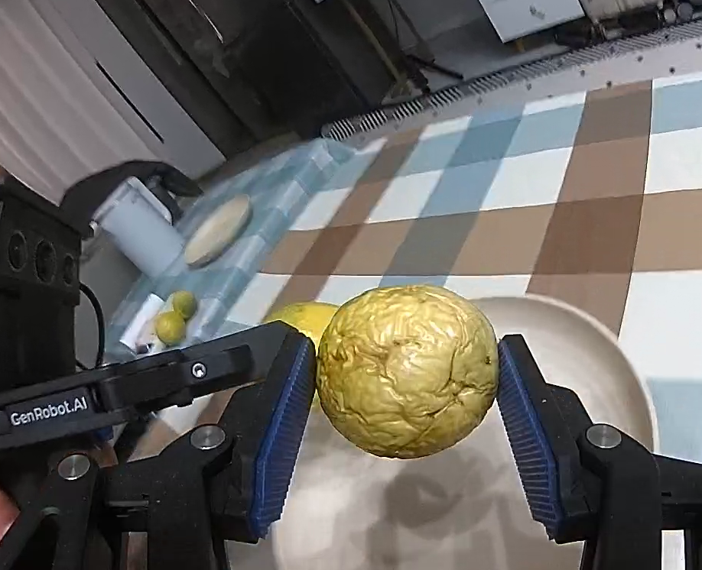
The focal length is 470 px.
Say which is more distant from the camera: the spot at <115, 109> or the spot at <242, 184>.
The spot at <115, 109>

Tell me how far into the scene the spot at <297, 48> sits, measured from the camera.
Approximately 1.95 m

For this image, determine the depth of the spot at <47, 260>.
Approximately 0.17 m

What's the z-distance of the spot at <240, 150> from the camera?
Approximately 2.95 m

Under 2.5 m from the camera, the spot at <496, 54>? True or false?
True

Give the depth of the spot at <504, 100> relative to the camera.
Approximately 1.44 m

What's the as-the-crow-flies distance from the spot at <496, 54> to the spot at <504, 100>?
Approximately 0.44 m

